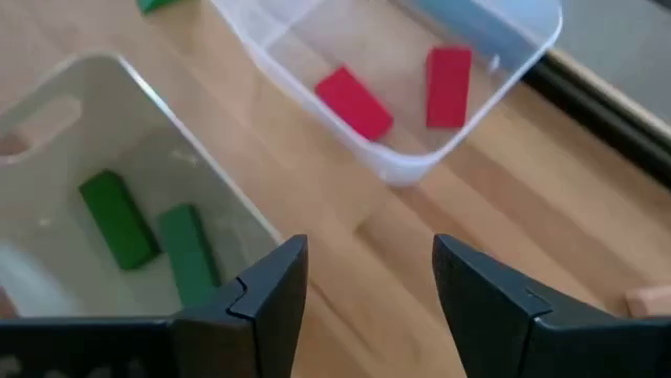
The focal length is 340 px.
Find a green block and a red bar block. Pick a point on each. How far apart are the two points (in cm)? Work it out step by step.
Green block: at (115, 211), depth ≈ 24.6 cm
Red bar block: at (341, 90), depth ≈ 26.0 cm
Gap in the image plane ≈ 18.8 cm
Depth gap = 26.0 − 24.6 = 1.4 cm
Straight-line distance = √(gap in the image plane² + depth gap²) = √(18.8² + 1.4²) = 18.9 cm
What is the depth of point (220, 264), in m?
0.249
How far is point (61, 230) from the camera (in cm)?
26.2
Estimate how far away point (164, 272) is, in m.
0.250
